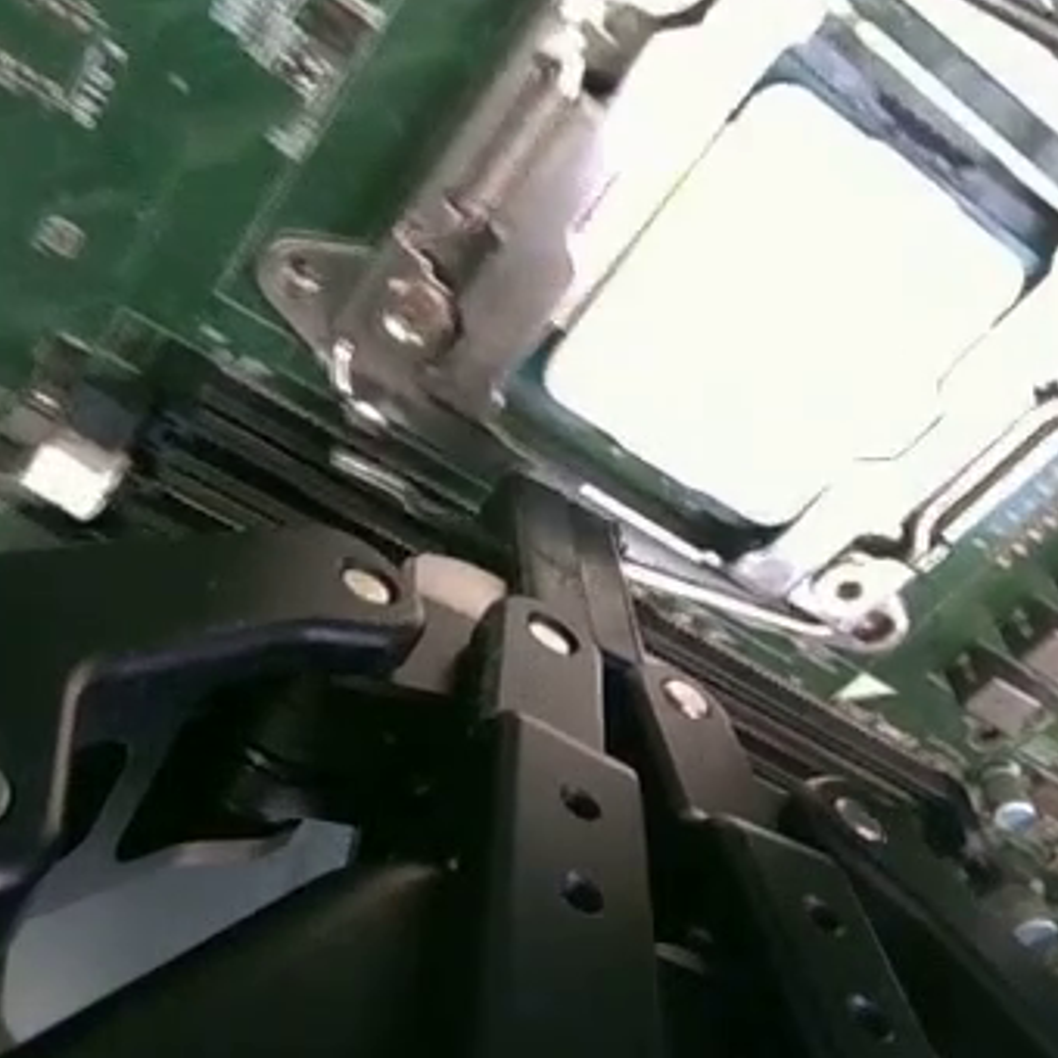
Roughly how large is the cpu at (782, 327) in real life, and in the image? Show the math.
Physical size ≈ 4.4 cm
Endpoints: (670, 473), (910, 163)
Size in pixels = √((910 - 670)² + (473 - 163)²) = 392 px
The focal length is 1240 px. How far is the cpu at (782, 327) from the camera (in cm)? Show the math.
Distance = focal length · physical size / size in pixels = 1240 · 4.4 / 392 = 13.9 cm
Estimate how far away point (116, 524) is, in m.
0.160
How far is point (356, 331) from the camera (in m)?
0.146
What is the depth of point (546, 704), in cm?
10.7
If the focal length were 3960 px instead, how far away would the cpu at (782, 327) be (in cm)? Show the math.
Distance = focal length · physical size / size in pixels = 3960 · 4.4 / 392 = 44.4 cm
